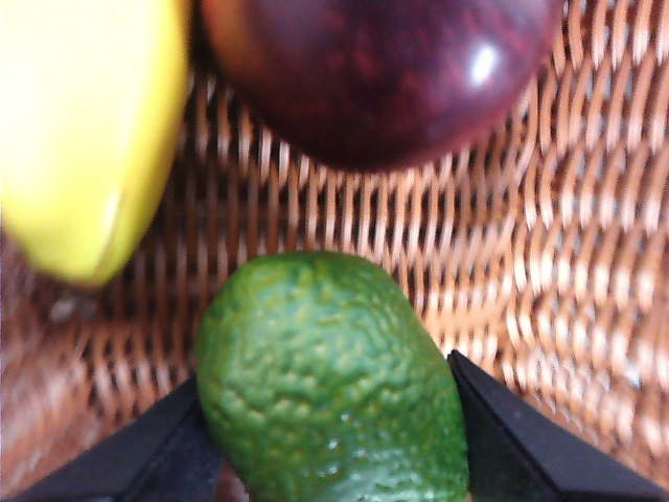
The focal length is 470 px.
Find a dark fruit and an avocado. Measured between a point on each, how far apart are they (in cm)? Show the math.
Dark fruit: at (382, 73), depth ~ 7.5 cm
Avocado: at (329, 382), depth ~ 7.6 cm
Offset in the image plane ~ 5.0 cm
Depth offset = 7.6 - 7.5 = 0.1 cm
Straight-line distance = sqrt(offset in the image plane**2 + depth offset**2) = sqrt(5.0**2 + 0.1**2) = 5.0 cm
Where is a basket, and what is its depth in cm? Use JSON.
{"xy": [544, 261], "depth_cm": 14.7}
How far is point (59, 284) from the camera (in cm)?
12.5
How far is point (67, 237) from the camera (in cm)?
9.4
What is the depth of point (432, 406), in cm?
8.3
